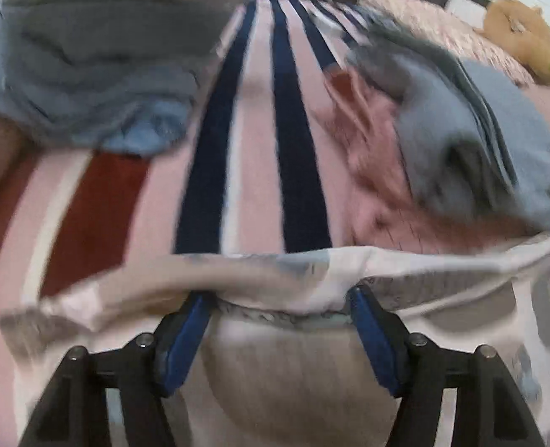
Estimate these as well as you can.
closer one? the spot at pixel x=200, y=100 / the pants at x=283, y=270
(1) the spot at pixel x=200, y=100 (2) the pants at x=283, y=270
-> 2
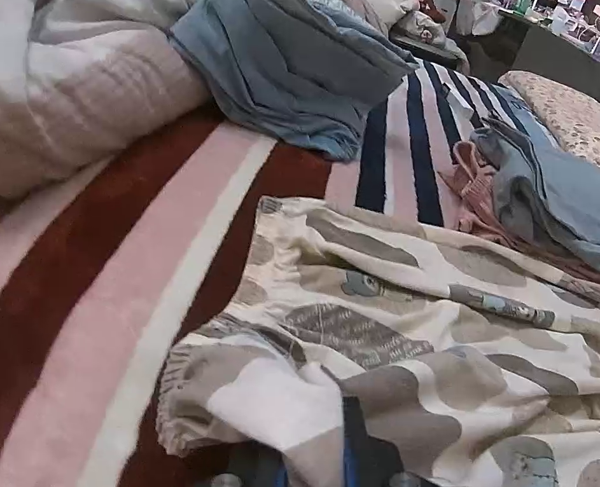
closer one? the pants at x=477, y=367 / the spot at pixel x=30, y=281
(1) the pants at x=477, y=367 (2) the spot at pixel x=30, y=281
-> 1
